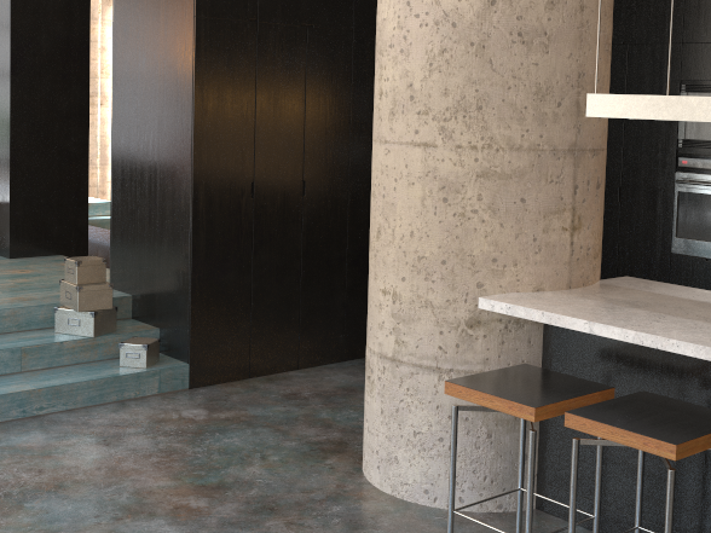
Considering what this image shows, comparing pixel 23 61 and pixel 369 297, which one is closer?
pixel 369 297

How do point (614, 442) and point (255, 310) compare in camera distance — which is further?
point (255, 310)

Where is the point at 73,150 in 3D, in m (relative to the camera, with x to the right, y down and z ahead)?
(-2.17, -0.90, 8.46)

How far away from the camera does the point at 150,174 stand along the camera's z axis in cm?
666

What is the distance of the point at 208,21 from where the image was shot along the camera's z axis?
6.20 m

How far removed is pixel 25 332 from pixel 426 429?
2913mm

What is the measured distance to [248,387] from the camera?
21.5 feet

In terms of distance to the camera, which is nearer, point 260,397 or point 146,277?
point 260,397

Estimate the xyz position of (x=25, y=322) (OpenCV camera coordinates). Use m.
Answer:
(-1.92, 0.32, 6.54)

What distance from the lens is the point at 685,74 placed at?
21.7ft

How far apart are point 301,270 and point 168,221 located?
894 millimetres

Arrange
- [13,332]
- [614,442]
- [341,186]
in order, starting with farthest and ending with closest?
[341,186] → [13,332] → [614,442]

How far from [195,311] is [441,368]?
226 centimetres

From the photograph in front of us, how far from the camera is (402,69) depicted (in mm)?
4547

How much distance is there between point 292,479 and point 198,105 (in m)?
2.34

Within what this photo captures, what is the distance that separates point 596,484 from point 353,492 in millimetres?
1238

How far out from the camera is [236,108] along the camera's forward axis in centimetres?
640

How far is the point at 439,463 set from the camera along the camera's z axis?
4.64 metres

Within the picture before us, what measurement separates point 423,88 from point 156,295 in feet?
9.30

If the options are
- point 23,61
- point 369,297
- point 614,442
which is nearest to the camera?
point 614,442

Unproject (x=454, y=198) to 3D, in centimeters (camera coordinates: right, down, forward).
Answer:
(41, -28, 446)

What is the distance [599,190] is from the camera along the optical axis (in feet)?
15.4

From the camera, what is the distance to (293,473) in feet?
16.7
